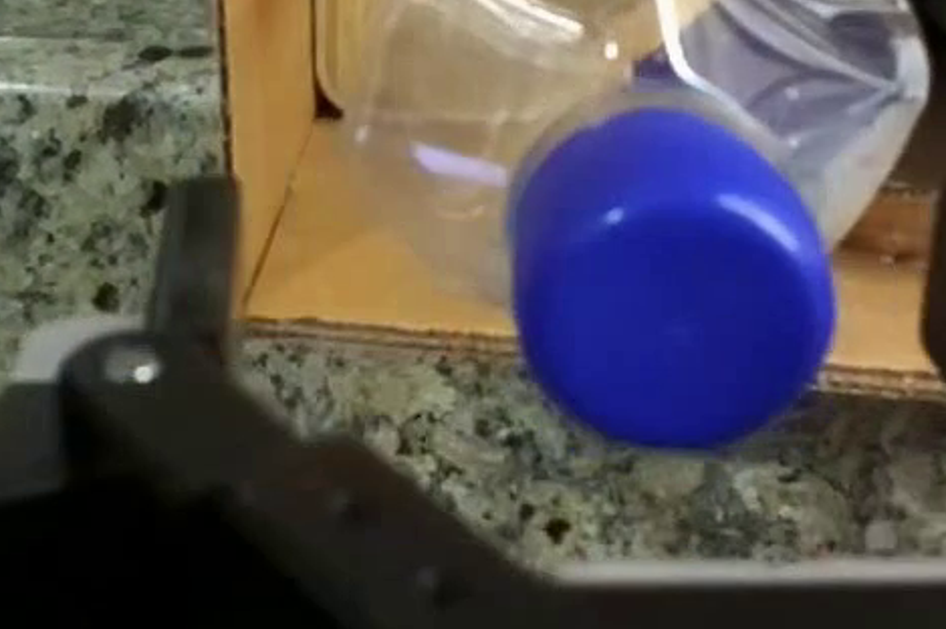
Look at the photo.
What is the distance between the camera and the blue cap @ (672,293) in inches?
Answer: 5.4 in
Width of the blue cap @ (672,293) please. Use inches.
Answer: 1.2 in
